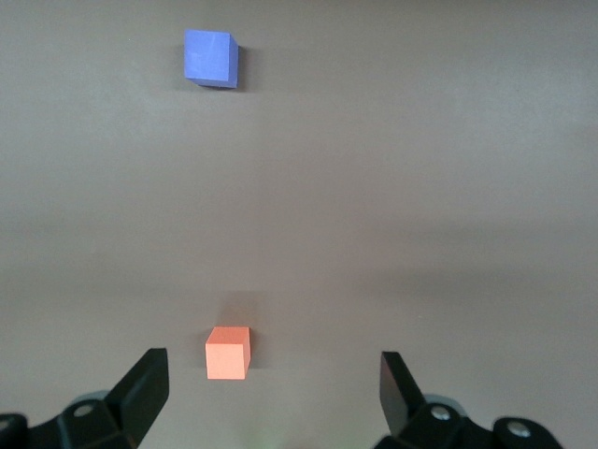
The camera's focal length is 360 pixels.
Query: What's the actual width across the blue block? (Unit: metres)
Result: About 0.071 meters
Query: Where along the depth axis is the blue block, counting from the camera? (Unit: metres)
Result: About 0.476 meters
